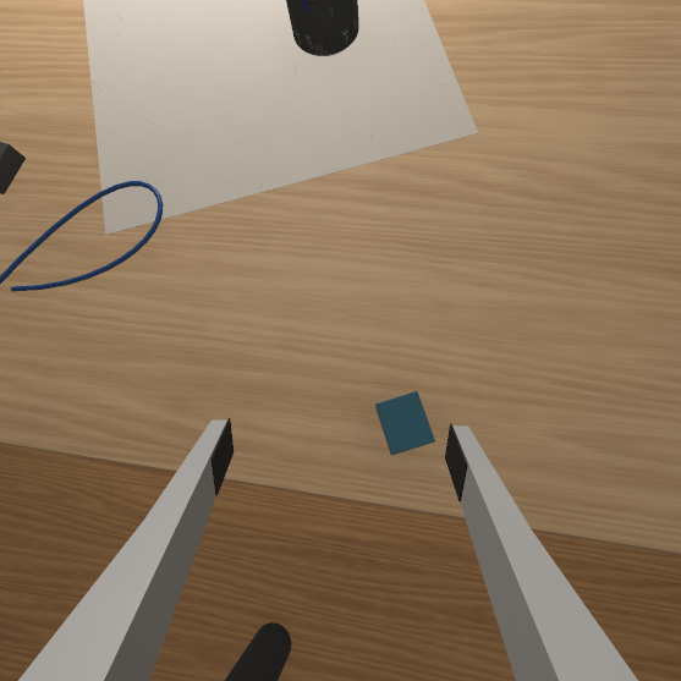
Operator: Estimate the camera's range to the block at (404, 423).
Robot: About 31 centimeters.
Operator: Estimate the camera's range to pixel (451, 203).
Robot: About 40 centimeters.
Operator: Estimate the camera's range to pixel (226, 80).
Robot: About 46 centimeters.
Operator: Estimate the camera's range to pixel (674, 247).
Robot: About 37 centimeters.
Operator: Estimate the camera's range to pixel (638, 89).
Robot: About 41 centimeters.
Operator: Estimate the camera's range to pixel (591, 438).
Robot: About 33 centimeters.
